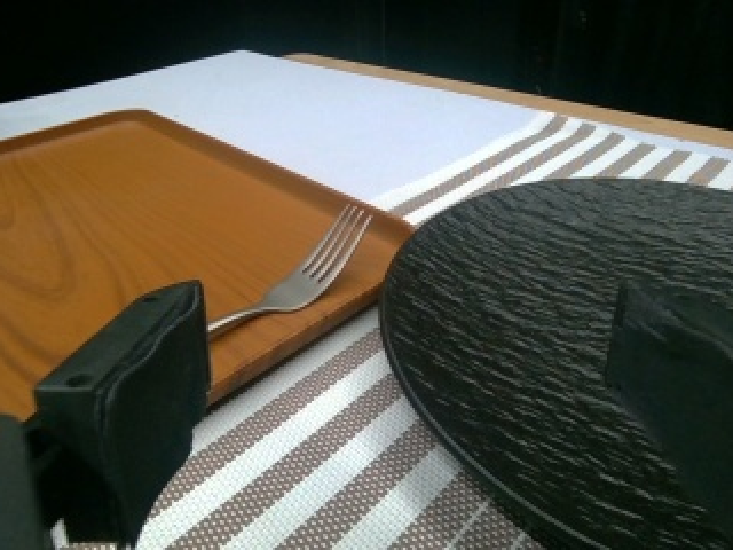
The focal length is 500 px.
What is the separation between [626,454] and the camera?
144mm

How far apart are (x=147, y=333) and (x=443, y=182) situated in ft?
0.897

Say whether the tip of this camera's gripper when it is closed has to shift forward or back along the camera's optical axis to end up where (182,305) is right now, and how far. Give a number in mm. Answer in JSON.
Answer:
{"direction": "back", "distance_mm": 28}

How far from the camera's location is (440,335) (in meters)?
0.182

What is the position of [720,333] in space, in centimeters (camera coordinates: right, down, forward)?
(5.0, 0.8, 7.0)

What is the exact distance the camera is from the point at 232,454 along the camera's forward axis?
16.6 cm

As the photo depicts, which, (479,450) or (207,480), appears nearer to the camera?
(479,450)

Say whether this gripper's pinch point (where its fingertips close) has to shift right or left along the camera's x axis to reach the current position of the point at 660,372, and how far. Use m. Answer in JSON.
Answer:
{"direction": "right", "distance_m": 0.039}

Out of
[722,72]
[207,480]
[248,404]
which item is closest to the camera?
[207,480]

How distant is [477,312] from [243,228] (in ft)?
0.502

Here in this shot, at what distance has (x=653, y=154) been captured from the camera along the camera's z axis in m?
0.339

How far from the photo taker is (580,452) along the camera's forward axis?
0.144 meters

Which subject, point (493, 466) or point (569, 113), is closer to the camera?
point (493, 466)

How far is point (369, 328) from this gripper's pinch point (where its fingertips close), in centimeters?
10.3

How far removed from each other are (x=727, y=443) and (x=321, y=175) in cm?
30.5

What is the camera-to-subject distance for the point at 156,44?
787 mm

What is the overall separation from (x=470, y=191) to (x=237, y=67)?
0.451 metres

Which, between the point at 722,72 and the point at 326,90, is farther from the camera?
the point at 722,72

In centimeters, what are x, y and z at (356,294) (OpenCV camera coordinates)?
(-0.4, 0.8, 21.5)

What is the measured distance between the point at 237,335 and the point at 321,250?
6.8 cm

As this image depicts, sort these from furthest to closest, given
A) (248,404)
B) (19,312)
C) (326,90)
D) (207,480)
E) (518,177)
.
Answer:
1. (326,90)
2. (518,177)
3. (19,312)
4. (248,404)
5. (207,480)

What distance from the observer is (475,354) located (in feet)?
0.583

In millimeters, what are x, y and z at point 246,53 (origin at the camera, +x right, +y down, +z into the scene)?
(-171, -314, 705)

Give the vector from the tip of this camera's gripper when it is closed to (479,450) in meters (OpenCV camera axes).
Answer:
(0.023, 0.042, 0.025)

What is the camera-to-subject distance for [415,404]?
0.151 metres

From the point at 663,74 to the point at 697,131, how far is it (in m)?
1.531

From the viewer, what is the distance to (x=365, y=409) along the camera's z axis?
0.179 metres
